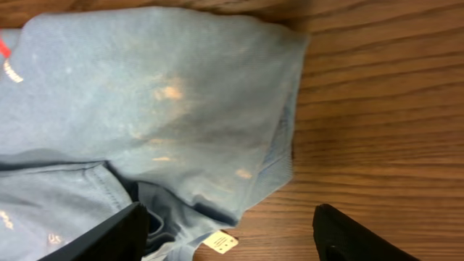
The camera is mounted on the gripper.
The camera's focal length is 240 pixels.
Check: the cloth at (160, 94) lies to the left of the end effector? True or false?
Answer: true
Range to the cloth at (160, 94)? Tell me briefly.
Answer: Somewhere near 0.141 meters.
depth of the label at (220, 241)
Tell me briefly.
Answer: 0.209 meters, roughly.
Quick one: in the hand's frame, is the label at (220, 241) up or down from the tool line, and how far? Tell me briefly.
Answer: It's 0.107 meters down.
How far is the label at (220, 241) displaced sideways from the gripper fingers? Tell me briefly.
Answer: Just about 0.009 meters to the left.
